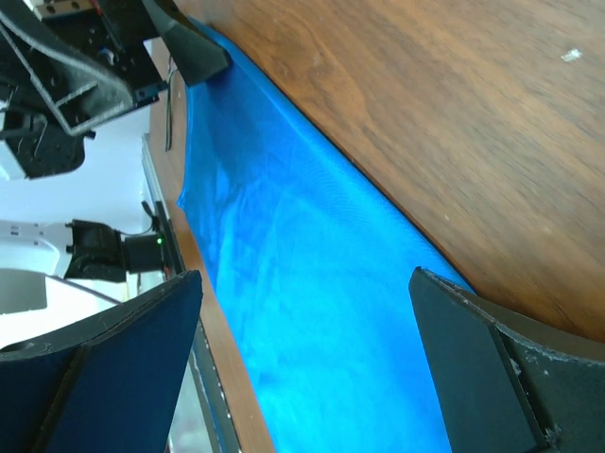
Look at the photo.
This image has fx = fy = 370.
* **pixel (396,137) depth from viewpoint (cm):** 15.7
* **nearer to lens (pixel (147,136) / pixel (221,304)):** pixel (221,304)
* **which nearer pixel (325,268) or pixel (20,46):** pixel (325,268)
